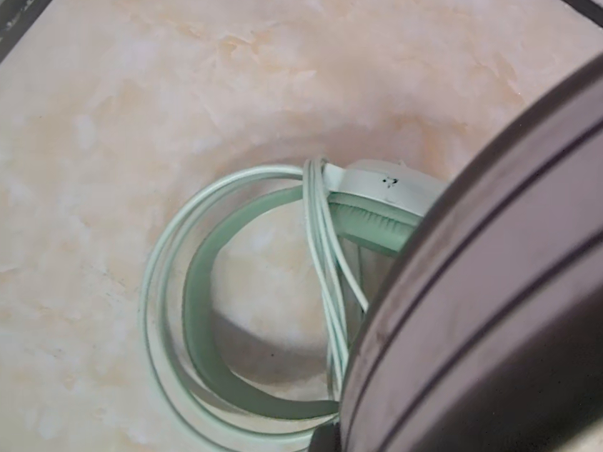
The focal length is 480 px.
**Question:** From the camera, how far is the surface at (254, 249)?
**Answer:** Depth: 36.9cm.

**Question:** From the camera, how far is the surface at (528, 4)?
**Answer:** Depth: 41.1cm.

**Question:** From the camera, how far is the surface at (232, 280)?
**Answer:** Depth: 36.6cm.

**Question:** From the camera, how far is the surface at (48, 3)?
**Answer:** Depth: 38.2cm.

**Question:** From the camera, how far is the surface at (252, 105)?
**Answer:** Depth: 38.2cm.

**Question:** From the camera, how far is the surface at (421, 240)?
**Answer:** Depth: 7.4cm.

